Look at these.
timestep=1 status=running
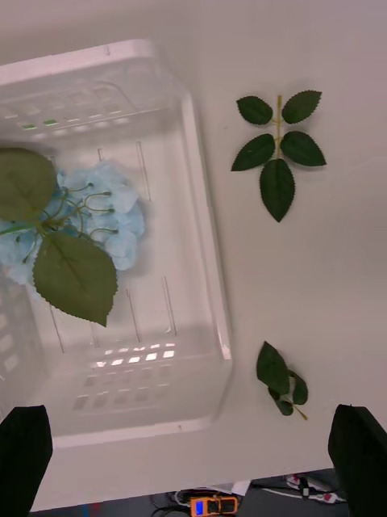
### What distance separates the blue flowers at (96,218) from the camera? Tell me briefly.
Looks like 34.7 centimetres.

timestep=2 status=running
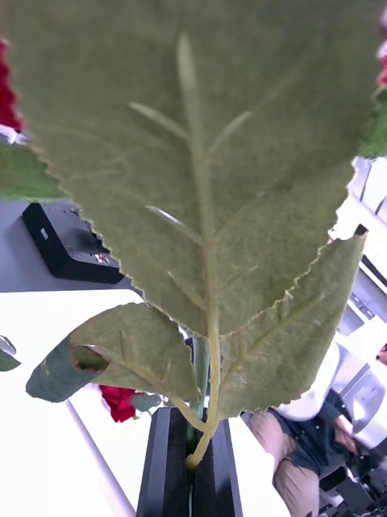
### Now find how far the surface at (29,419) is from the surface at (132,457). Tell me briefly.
Just about 18.2 centimetres.

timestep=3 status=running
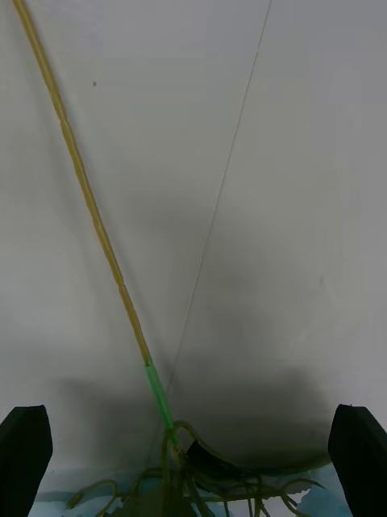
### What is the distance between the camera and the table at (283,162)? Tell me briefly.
Close to 11.0 centimetres.

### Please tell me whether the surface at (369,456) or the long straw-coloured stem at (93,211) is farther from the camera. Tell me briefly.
The farther one is the long straw-coloured stem at (93,211).

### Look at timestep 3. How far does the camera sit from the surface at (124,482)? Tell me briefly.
Maybe 16.3 centimetres.

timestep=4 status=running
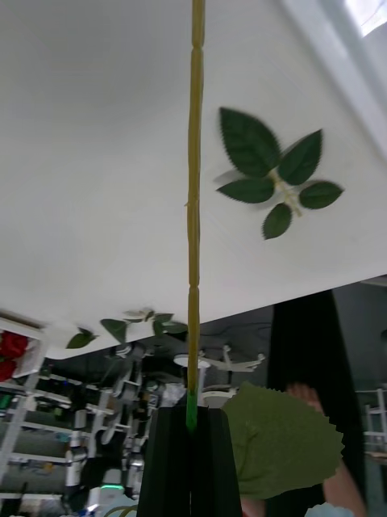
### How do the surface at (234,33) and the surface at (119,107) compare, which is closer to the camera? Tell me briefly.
It looks like the surface at (234,33) is nearer.

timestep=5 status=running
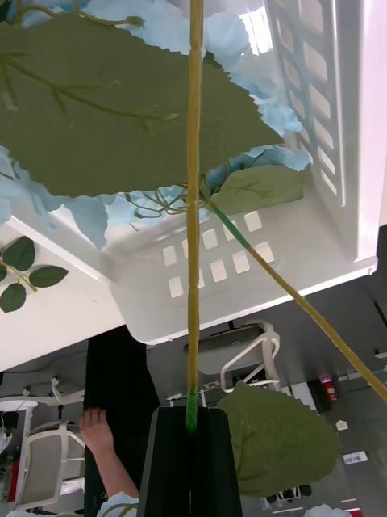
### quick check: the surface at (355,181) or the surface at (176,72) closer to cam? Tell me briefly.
It looks like the surface at (176,72) is nearer.

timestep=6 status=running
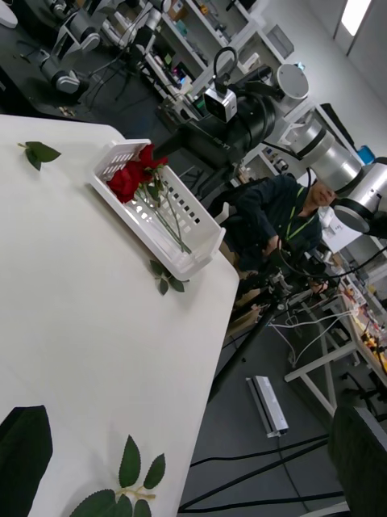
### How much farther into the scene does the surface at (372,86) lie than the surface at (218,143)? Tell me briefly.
The surface at (372,86) sits 411.8 centimetres further back.

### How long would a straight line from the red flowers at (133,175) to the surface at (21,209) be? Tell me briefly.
It's about 32.2 centimetres.

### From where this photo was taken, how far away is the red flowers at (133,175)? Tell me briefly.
Looks like 80.8 centimetres.

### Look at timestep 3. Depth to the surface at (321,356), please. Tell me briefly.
I'd estimate 15.0 centimetres.

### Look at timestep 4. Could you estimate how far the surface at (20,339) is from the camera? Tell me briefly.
90.8 centimetres.

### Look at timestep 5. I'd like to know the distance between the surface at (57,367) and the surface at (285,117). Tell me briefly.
Approximately 308.8 centimetres.

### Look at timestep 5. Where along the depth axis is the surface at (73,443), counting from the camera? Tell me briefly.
Somewhere near 295.6 centimetres.

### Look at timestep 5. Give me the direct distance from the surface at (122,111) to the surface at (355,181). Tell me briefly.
It's about 14.6 centimetres.

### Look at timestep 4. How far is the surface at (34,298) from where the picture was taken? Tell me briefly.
Close to 71.7 centimetres.

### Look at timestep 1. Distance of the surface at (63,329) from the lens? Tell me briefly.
It's about 42.1 centimetres away.

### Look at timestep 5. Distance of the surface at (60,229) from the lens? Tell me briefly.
Depth: 31.1 centimetres.

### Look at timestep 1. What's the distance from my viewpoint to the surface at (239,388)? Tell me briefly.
Its depth is about 44.8 centimetres.

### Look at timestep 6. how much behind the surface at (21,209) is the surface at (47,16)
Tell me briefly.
By about 262.2 centimetres.

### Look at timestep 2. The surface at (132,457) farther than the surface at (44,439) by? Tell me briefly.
By about 8.4 centimetres.

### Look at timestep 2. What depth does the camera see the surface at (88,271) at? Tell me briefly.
It's about 218.1 centimetres away.

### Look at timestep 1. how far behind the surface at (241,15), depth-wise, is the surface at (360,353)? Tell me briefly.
7.9 centimetres more distance.

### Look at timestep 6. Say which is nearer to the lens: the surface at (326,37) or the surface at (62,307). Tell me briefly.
Pretty sure it's the surface at (62,307).

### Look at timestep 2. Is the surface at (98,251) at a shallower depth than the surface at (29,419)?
No

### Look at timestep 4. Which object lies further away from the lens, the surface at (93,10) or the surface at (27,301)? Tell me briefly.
The surface at (27,301) lies farther out.

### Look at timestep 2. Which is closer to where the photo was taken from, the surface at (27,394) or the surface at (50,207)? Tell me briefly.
The surface at (27,394) sits closer.

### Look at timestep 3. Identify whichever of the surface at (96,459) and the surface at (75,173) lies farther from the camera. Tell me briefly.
It would be the surface at (96,459).

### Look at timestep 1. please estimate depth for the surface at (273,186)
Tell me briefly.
It's roughly 38.6 centimetres from the lens.

